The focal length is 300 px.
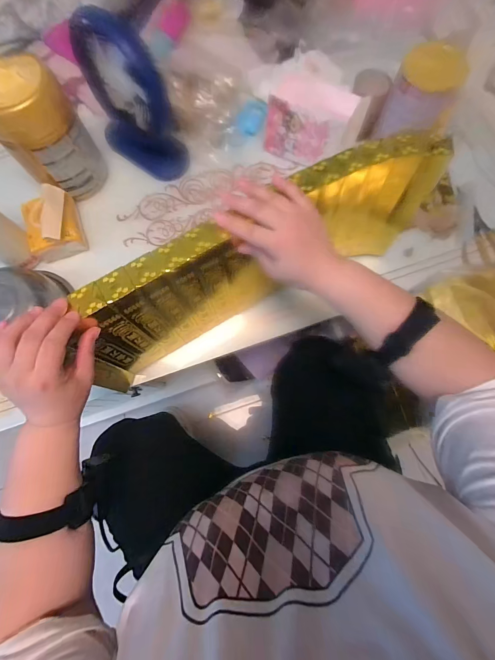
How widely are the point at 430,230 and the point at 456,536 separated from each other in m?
0.568

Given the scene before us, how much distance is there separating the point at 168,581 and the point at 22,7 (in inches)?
48.28

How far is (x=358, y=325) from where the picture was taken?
0.339 meters

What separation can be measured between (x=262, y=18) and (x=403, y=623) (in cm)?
114.3

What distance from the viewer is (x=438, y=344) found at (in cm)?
32.0

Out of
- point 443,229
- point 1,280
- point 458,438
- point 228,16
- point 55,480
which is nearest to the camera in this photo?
point 458,438

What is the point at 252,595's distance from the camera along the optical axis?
220mm

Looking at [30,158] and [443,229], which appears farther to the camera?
[443,229]

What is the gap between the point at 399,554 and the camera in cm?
21.2

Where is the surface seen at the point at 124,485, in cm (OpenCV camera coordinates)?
(-20.6, 26.0, 50.0)

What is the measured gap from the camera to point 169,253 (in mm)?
336

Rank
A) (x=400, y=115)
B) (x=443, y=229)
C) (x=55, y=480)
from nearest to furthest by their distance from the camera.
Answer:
1. (x=55, y=480)
2. (x=400, y=115)
3. (x=443, y=229)

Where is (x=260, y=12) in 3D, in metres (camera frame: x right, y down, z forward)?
(0.032, -0.815, 0.765)

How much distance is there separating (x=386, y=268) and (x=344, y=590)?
522 millimetres

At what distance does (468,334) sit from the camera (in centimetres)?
31.0

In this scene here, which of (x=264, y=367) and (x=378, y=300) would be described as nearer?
(x=378, y=300)

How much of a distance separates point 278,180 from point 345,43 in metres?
0.649

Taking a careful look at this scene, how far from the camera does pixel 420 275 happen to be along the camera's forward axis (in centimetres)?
56.9

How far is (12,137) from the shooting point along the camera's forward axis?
458mm

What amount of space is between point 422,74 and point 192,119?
39.2 cm

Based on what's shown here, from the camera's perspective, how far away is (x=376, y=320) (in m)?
0.327

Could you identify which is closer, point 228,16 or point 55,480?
point 55,480

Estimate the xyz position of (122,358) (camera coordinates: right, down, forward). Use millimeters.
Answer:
(-187, 43, 444)
